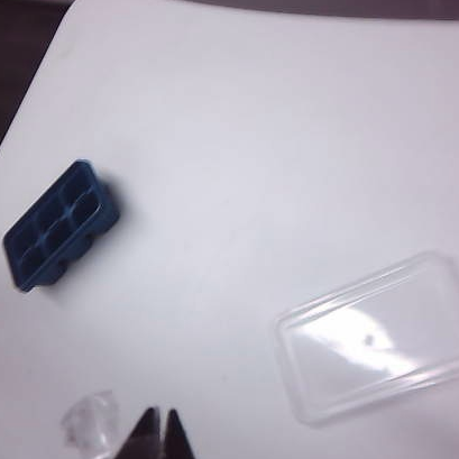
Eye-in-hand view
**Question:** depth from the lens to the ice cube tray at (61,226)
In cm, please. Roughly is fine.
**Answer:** 44

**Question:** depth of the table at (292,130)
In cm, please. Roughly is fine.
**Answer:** 37

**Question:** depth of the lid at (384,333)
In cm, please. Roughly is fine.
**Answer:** 29

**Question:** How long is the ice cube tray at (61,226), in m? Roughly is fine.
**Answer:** 0.12

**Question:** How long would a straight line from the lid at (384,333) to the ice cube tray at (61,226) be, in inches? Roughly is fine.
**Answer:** 11

